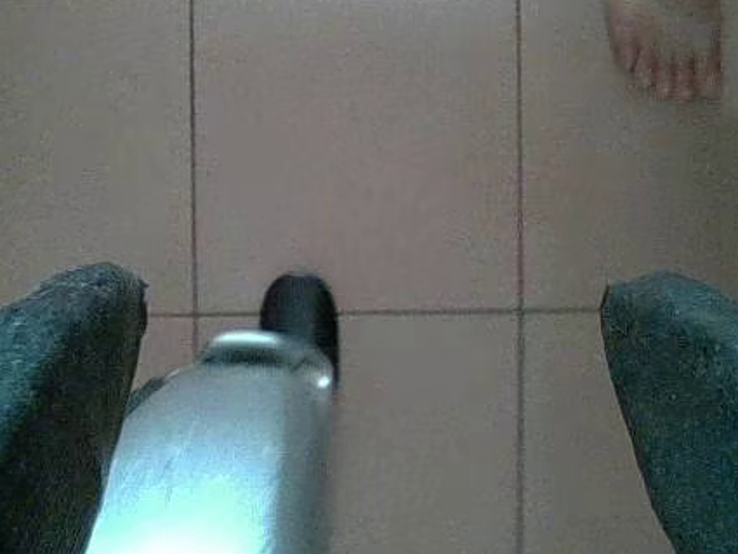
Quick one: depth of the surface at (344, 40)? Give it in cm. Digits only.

63

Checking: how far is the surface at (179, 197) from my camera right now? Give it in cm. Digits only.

63

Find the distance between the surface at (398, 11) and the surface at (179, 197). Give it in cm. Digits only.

26

